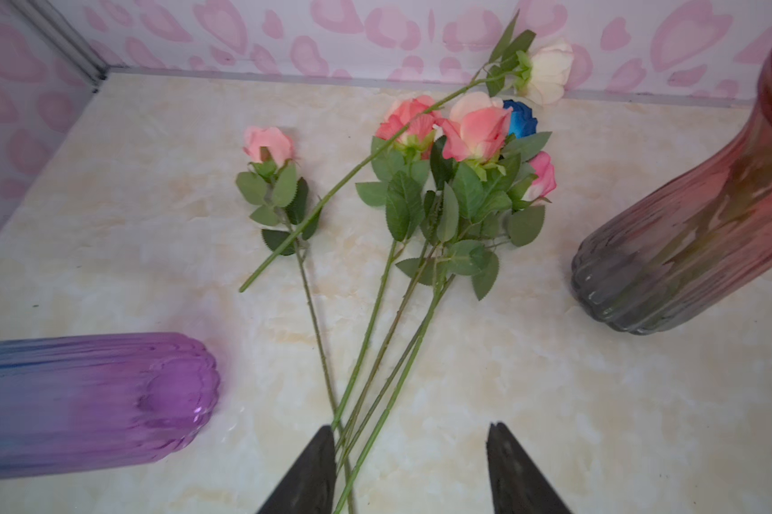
Scanning the gripper left-to-right across the camera view, does it line up with the vase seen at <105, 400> after or before crossing where it is now?
Before
Which would a lidar pulse from the camera bounce back from later: the vase or the white rose seen at <551, 60>?
The white rose
If you tore the picture into two strips with a vertical tear separating the white rose seen at <551, 60> from the vase, which strip would the white rose seen at <551, 60> be on, the right or left strip?
Right
The white rose seen at <551, 60> should sit in the middle of the final image. Adding canvas is not allowed, only trimming: which side, right or left?
Left
